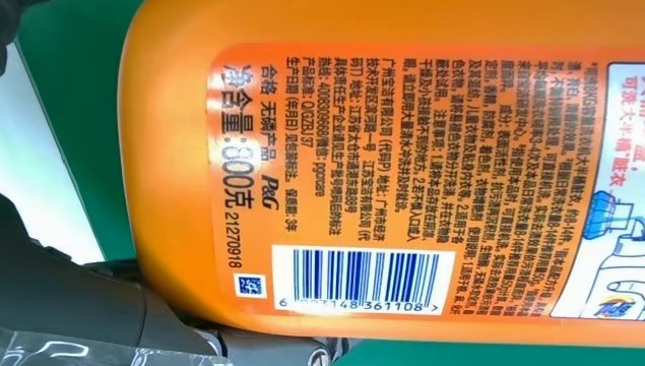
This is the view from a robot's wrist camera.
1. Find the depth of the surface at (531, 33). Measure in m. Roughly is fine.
I'd estimate 0.08 m.
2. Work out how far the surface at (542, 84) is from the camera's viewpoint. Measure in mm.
It's roughly 78 mm from the lens.
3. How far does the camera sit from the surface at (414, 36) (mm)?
It's roughly 80 mm from the lens.
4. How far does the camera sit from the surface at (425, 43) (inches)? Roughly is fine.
Roughly 3 in.
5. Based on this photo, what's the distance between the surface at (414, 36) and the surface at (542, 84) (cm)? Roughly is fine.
roughly 2 cm
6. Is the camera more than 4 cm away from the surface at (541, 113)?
Yes
